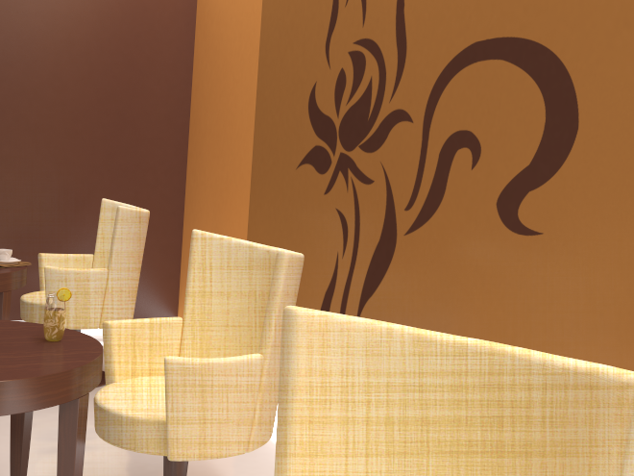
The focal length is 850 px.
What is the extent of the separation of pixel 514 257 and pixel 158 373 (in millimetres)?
1456

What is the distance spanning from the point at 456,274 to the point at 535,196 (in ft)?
1.56

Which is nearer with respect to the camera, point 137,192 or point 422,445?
point 422,445

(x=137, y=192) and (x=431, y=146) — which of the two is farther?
(x=137, y=192)

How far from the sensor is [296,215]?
419 cm

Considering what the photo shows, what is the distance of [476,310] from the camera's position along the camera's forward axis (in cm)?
272

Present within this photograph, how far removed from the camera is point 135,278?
4.76m

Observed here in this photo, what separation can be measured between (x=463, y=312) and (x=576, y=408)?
135 centimetres

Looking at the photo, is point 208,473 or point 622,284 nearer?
point 622,284

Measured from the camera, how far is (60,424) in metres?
2.47

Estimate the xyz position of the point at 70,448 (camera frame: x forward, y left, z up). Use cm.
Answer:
(247, 71, -61)

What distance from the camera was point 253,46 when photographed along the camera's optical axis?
16.1 ft

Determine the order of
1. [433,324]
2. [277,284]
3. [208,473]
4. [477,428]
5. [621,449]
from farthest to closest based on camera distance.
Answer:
1. [208,473]
2. [433,324]
3. [277,284]
4. [477,428]
5. [621,449]

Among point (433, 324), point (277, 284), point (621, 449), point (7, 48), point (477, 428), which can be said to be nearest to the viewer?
point (621, 449)

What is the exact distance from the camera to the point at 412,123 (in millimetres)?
3138

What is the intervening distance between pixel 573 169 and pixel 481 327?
2.06 feet

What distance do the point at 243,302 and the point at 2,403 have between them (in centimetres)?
115

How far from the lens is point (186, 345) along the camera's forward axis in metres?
3.29

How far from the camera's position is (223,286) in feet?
10.8

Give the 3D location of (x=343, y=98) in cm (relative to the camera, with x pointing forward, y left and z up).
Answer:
(371, -12, 61)

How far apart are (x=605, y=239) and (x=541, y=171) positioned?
33 cm

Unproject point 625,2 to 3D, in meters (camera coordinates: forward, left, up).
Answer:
(2.14, -0.78, 0.59)

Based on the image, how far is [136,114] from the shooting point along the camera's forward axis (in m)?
6.07
